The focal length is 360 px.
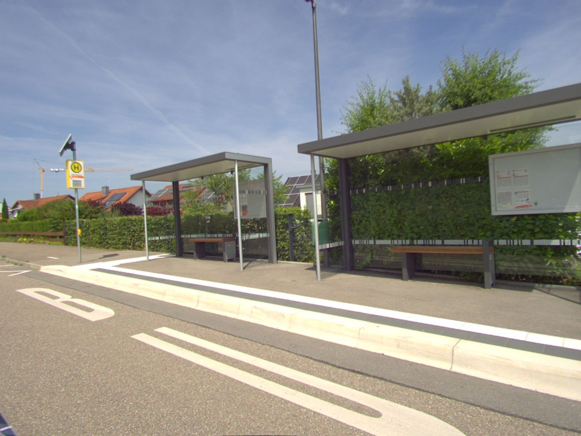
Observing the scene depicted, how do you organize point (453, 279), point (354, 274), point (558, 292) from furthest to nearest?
point (354, 274) > point (453, 279) > point (558, 292)

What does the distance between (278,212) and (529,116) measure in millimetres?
5766

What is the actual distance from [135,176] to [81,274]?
9.79 ft

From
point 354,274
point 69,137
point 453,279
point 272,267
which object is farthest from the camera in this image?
point 69,137

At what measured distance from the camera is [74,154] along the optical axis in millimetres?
10852

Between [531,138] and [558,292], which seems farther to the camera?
[531,138]

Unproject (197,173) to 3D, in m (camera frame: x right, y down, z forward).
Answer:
(-2.54, -1.19, 9.66)

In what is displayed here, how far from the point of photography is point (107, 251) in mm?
14988

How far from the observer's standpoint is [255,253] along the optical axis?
10234 millimetres

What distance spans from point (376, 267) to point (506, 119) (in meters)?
3.94

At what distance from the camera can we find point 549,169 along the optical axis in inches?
228

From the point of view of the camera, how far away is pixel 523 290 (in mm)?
5742

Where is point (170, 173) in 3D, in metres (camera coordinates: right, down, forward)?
(-3.25, -1.16, 9.52)

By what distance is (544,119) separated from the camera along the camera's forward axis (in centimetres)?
558

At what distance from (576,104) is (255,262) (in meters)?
7.03

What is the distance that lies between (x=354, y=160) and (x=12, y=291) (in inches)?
317

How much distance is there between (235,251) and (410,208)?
15.8 ft

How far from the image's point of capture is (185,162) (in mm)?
8997

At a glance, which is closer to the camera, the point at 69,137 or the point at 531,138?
the point at 531,138

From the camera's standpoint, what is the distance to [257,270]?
8.27 meters

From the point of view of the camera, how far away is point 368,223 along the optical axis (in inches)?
302

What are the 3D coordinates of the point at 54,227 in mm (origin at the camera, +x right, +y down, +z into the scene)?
(-13326, 517, 19478)

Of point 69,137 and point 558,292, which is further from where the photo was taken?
point 69,137
